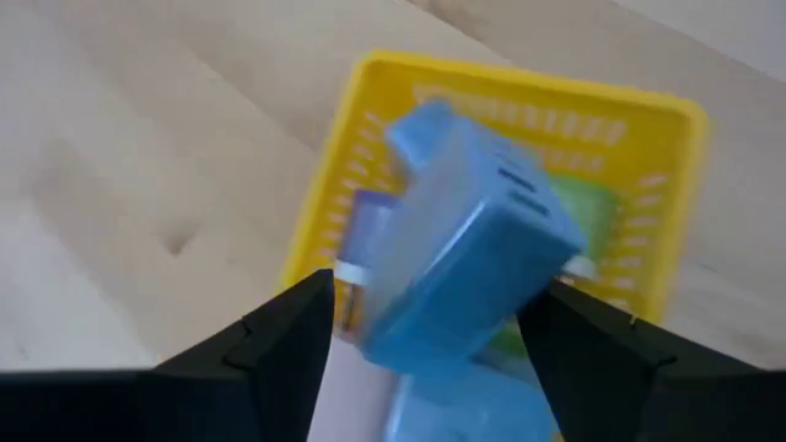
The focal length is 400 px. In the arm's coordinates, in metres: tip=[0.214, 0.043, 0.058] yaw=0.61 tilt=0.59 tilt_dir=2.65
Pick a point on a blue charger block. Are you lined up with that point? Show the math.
Blue charger block: at (482, 237)
Where the gripper would land: (429, 285)
Error right in the image ~ 0.016 m
Error up in the image ~ 0.009 m
Image right, in the arm's axes = (cos(yaw), sin(yaw)) = (cos(0.61), sin(0.61)) = (0.820, 0.573)
Image up, in the arm's axes = (-sin(yaw), cos(yaw)) = (-0.573, 0.820)
Move = error right * image right + error up * image up = 0.016 * (0.820, 0.573) + 0.009 * (-0.573, 0.820) = (0.008, 0.017) m
New position = tip + move = (0.214, 0.043) + (0.008, 0.017) = (0.222, 0.060) m
Distance to move = sqrt(0.008**2 + 0.017**2) = 0.019 m
Lined up (within 0.02 m)? 0.019 < 0.02, so yes
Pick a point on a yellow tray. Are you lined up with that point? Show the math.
Yellow tray: at (612, 135)
Where the gripper would land: (429, 285)
Error right in the image ~ 0.056 m
Error up in the image ~ 0.051 m
Image right, in the arm's axes = (cos(yaw), sin(yaw)) = (cos(0.61), sin(0.61)) = (0.820, 0.573)
Image up, in the arm's axes = (-sin(yaw), cos(yaw)) = (-0.573, 0.820)
Move = error right * image right + error up * image up = 0.056 * (0.820, 0.573) + 0.051 * (-0.573, 0.820) = (0.017, 0.074) m
New position = tip + move = (0.214, 0.043) + (0.017, 0.074) = (0.231, 0.117) m
Distance to move = sqrt(0.017**2 + 0.074**2) = 0.076 m
Lined up (within 0.02 m)? 0.076 >= 0.02, so no
